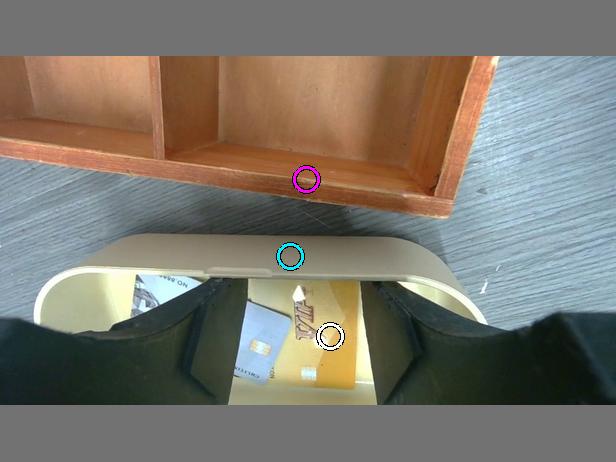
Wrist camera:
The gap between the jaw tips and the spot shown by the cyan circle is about 2.5 centimeters.
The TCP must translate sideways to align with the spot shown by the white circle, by 1.5 centimeters to the right.
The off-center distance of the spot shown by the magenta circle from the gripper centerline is 0.2 centimeters to the right.
